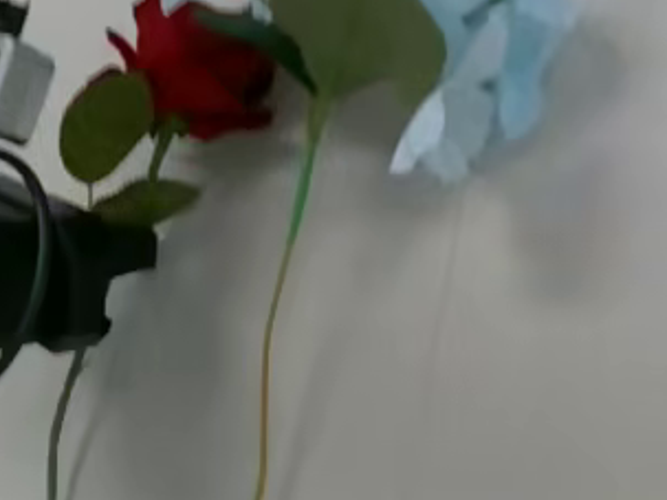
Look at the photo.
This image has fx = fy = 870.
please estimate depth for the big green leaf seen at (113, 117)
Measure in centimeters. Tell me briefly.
The big green leaf seen at (113, 117) sits about 40.0 centimeters away.

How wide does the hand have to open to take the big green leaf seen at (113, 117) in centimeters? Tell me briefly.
About 3.3 centimeters.

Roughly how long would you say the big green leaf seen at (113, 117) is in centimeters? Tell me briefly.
I'd put the big green leaf seen at (113, 117) at 5.6 centimeters.

